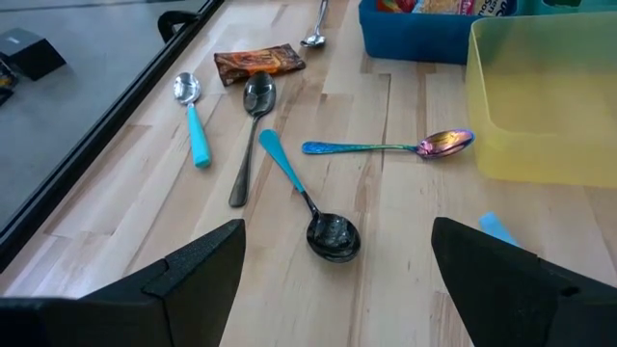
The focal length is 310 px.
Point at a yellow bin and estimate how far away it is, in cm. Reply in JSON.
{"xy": [543, 61], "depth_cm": 37.0}
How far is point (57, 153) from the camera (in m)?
1.918
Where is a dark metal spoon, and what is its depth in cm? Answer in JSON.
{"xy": [260, 88], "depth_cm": 39.8}
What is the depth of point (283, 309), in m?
0.247
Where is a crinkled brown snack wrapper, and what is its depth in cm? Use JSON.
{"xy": [277, 59], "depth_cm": 46.3}
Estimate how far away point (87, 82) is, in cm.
239.9
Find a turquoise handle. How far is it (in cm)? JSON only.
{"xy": [268, 139], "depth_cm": 36.8}
